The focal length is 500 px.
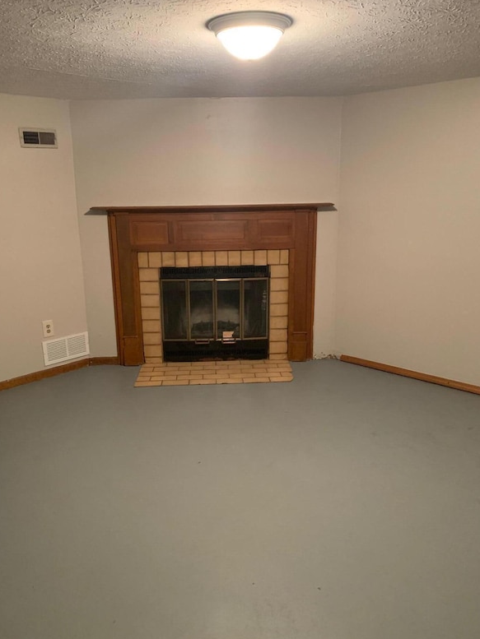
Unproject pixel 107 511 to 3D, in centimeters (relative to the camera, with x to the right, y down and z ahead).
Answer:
(-61, 88, 225)

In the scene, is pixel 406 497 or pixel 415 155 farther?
pixel 415 155

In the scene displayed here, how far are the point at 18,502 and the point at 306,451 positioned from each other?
1.50m

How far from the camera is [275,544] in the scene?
2.04 metres

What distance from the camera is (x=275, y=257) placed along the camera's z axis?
13.5 feet

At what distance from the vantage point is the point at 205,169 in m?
3.94

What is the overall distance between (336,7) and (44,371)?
10.5 feet

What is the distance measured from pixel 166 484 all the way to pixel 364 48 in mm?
2424

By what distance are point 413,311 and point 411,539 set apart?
209 cm

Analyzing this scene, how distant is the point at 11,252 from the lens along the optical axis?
11.9 feet

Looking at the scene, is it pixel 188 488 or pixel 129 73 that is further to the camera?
pixel 129 73

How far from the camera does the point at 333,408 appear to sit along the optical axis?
3340mm

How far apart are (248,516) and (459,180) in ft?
8.72

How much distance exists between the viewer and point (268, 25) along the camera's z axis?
2096 mm

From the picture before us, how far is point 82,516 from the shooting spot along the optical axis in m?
2.22

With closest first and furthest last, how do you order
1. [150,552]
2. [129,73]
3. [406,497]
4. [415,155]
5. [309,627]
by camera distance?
1. [309,627]
2. [150,552]
3. [406,497]
4. [129,73]
5. [415,155]

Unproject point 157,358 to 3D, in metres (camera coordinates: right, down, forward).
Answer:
(-0.71, 0.34, 4.25)

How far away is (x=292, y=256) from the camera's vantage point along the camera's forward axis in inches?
162

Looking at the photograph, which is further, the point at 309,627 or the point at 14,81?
the point at 14,81

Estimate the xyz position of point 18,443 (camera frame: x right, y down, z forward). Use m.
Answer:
(-1.31, 0.73, 2.89)

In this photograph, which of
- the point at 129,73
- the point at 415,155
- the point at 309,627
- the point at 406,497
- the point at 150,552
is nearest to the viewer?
the point at 309,627

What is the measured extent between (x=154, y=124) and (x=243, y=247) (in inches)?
46.0

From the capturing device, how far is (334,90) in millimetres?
3662
